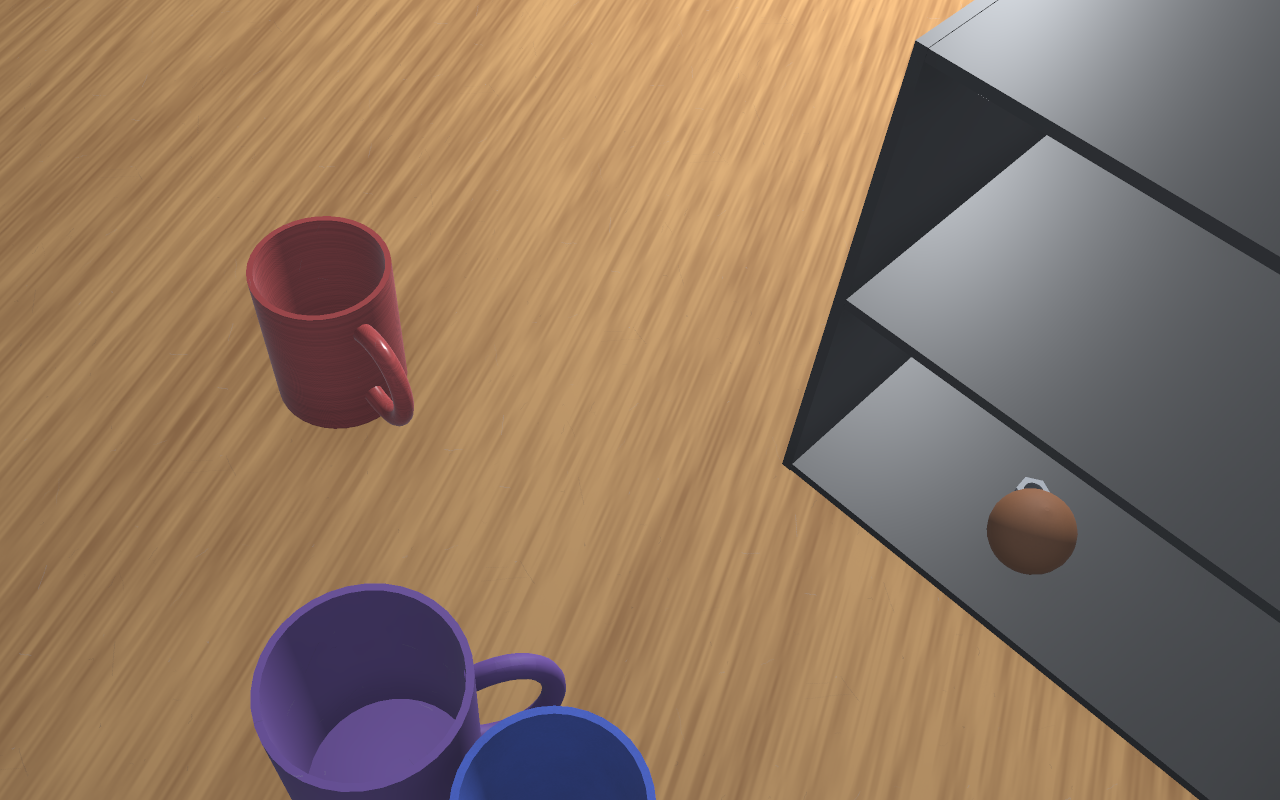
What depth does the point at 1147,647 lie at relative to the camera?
22.14 inches

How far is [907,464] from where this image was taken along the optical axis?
2.023 feet

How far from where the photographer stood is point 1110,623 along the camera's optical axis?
569mm

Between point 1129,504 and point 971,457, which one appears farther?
point 971,457

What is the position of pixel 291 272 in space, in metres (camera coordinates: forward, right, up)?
(0.595, -0.181, 0.066)

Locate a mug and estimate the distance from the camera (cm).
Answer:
(338, 343), 55.6 cm

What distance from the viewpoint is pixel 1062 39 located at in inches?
16.10

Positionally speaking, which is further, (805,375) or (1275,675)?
(805,375)

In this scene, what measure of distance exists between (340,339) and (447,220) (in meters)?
0.175

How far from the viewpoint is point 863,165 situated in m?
0.766

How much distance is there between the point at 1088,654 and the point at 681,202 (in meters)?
0.359

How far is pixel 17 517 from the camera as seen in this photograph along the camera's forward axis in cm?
56.5

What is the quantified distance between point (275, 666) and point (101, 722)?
5.47 inches

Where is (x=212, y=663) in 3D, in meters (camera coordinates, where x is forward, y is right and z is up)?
(0.528, -0.197, -0.121)

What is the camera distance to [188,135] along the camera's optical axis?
73.5 cm

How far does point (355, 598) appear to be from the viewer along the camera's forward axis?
438 millimetres

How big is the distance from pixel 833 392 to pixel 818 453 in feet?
0.151

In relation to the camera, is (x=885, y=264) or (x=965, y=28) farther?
(x=885, y=264)
